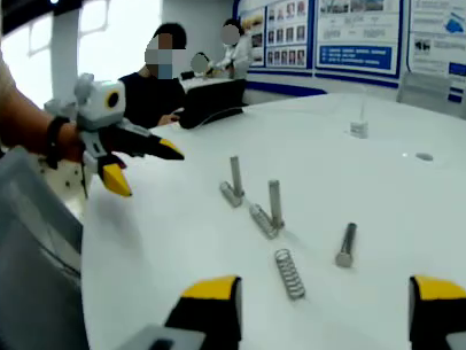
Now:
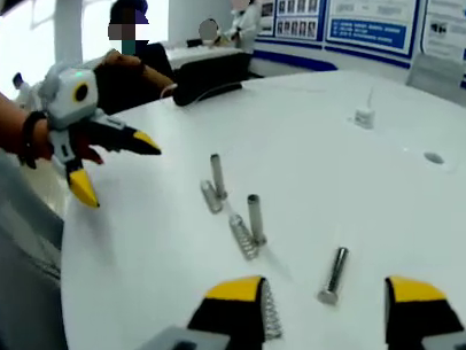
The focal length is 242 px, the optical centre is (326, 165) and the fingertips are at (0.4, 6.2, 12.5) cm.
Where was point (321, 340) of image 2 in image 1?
[341, 296]
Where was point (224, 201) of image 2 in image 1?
[242, 197]
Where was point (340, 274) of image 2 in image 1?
[352, 242]
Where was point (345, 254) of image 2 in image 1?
[354, 228]
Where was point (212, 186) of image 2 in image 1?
[231, 186]
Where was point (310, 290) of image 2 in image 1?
[327, 258]
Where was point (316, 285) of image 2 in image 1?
[331, 253]
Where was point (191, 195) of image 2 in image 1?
[210, 195]
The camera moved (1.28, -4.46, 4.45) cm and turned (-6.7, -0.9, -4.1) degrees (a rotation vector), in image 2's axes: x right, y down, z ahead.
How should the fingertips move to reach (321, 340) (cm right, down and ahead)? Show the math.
Same point in image 1: (341, 296)
Lens distortion: too large to triangulate
Depth by eye ≈ 15.2 cm
Right of the camera ≈ -0.4 cm
Down from the camera ≈ 13.6 cm
From the fingertips = (right, down, depth) - fingertips = (-0.4, 13.6, 15.2) - (0.4, 6.2, 12.5) = (-0.8, 7.4, 2.7) cm
Is that point where the fingertips would close? no
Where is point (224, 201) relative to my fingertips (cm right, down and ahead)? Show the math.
Same point in image 1: (242, 197)
Lens distortion: small
Without the rotation = (242, 197) rotated by (6.7, 0.9, 4.1) degrees = (246, 163)
Shift in y = 163 - 201 = -38 px
Pixels from centre = 163 - 165 = -2 px
Depth = (focal length · move down - pixels from centre · move ahead) / shift = (242 · (-4.46) - (-2) · 4.45) / (-38) = (-1079.32 - (-8.9)) / (-38) = -1070.42 / (-38) = 28.2 cm
Right of the camera ≈ -12.8 cm
Down from the camera ≈ 4.5 cm
From the fingertips = (right, down, depth) - fingertips = (-12.8, 4.5, 28.2) - (0.4, 6.2, 12.5) = (-13.2, -1.7, 15.7) cm
Is that point where the fingertips would close? no
